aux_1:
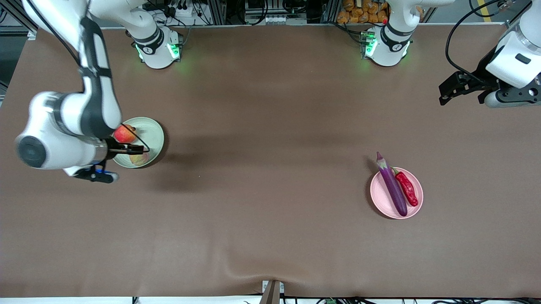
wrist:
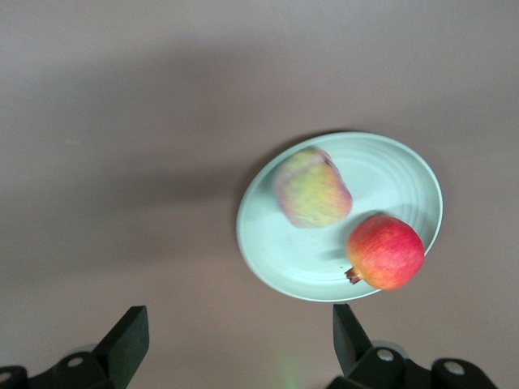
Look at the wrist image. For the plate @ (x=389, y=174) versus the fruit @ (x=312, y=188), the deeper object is the plate.
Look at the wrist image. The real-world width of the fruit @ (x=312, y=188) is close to six centimetres.
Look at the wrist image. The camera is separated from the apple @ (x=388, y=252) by thirty-one centimetres.
